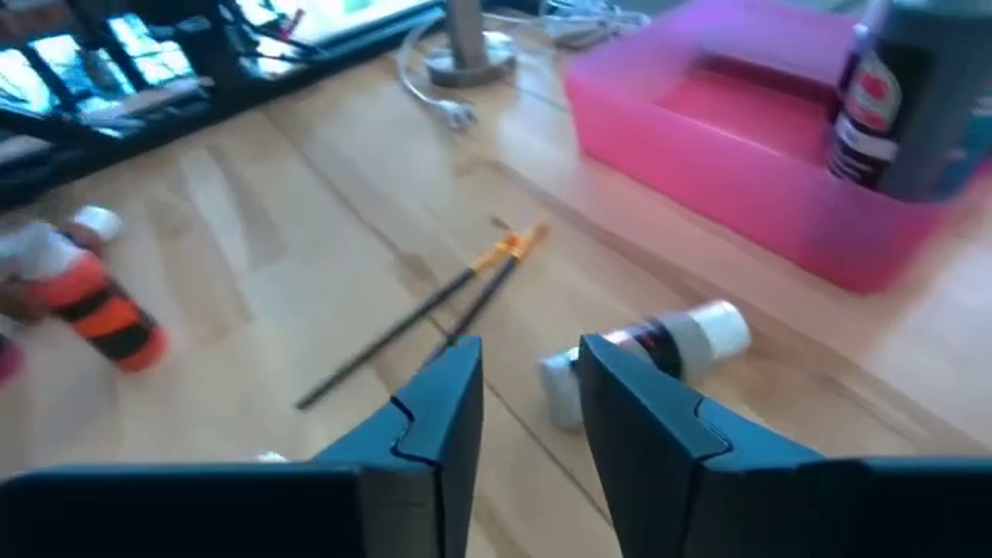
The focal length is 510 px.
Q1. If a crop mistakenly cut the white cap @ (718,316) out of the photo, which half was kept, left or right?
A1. left

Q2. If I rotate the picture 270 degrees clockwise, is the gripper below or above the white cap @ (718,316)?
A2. below

